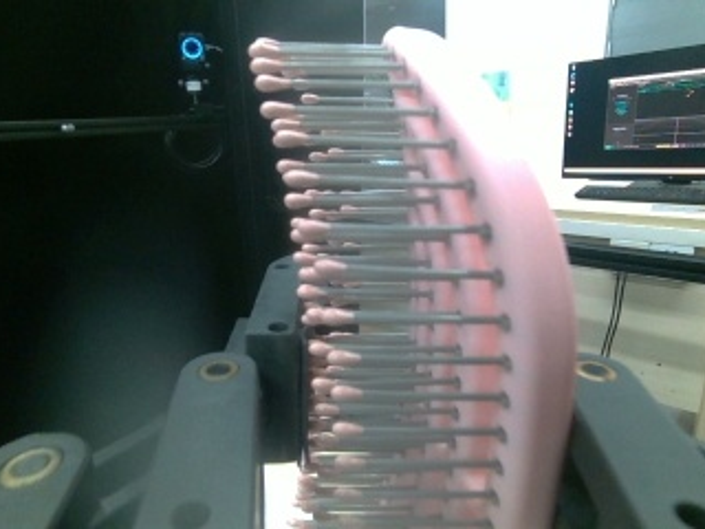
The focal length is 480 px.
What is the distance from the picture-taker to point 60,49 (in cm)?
111.9

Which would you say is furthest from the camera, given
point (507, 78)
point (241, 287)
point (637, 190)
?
point (507, 78)

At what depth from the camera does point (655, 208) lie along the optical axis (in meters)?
1.197

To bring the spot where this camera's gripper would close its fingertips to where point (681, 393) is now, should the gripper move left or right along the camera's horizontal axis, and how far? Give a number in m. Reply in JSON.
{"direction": "right", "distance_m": 0.812}

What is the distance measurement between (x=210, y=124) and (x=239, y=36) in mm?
266

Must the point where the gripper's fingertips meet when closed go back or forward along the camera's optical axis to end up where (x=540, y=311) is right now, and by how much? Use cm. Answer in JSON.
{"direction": "back", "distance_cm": 5.4}

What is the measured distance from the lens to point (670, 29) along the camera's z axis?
3.247 meters

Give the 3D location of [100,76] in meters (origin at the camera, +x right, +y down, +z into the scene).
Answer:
(-0.646, -0.482, 1.192)

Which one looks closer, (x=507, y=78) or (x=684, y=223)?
(x=684, y=223)

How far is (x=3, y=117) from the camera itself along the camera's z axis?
103.9 centimetres

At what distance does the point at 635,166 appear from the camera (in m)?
1.454

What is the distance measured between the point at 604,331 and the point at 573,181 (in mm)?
555

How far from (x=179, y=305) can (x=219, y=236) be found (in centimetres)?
25.1

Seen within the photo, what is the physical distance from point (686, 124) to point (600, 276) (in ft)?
1.706

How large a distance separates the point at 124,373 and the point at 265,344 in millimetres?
1471

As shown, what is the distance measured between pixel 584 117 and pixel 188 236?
1.287 meters

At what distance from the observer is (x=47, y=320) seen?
118.7cm

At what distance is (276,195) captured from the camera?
1.432 metres

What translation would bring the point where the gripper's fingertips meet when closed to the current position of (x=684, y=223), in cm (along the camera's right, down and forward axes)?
(72.4, -9.6, 96.2)

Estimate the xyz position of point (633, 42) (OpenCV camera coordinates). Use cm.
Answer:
(197.0, -155.7, 341.1)

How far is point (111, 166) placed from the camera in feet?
4.132

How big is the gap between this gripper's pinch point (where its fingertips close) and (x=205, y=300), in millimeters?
1505

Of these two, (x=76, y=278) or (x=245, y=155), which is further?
(x=245, y=155)

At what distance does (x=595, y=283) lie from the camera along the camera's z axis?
1.254 meters

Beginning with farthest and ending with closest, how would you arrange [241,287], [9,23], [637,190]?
1. [241,287]
2. [637,190]
3. [9,23]

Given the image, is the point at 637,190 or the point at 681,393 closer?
the point at 681,393

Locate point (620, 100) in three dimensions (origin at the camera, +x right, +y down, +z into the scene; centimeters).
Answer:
(79.1, -48.6, 143.7)
